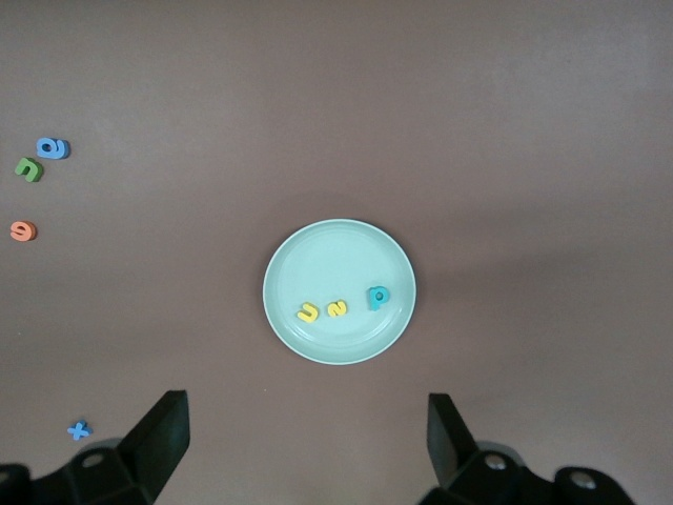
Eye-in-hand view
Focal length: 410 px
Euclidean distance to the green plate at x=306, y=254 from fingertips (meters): 0.38
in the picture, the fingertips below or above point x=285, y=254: below
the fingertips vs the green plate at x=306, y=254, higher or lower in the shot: lower
